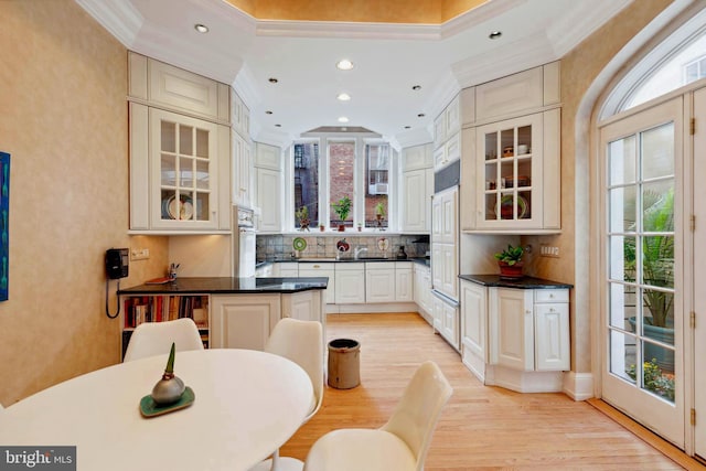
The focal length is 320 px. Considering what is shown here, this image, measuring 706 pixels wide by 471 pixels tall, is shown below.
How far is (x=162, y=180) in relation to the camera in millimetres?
2826

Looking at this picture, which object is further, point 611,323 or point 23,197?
point 611,323

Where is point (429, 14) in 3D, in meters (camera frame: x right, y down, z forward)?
(0.64, -1.86, 2.70)

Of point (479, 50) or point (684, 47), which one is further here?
point (479, 50)

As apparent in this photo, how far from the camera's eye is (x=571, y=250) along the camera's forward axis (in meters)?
2.65

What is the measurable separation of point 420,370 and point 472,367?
6.78ft

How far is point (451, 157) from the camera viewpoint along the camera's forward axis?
3531 mm

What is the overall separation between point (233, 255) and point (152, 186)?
946 mm

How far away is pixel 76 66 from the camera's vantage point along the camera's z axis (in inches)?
83.3

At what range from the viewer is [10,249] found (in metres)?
1.70

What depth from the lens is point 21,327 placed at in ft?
5.80

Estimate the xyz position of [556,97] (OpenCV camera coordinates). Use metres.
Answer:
(1.74, -1.18, 2.74)

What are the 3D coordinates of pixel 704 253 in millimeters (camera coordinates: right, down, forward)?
(2035, 102, 1860)

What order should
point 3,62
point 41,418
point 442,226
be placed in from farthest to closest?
point 442,226 → point 3,62 → point 41,418

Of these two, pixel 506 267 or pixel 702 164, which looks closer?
pixel 702 164

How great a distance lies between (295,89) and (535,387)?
376 centimetres

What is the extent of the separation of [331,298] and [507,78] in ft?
12.5

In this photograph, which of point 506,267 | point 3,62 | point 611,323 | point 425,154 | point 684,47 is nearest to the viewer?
point 3,62

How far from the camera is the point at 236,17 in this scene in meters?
2.51

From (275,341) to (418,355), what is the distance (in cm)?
209

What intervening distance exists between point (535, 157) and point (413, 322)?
2.91m

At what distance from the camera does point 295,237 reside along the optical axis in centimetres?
585

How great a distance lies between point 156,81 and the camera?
2736 millimetres
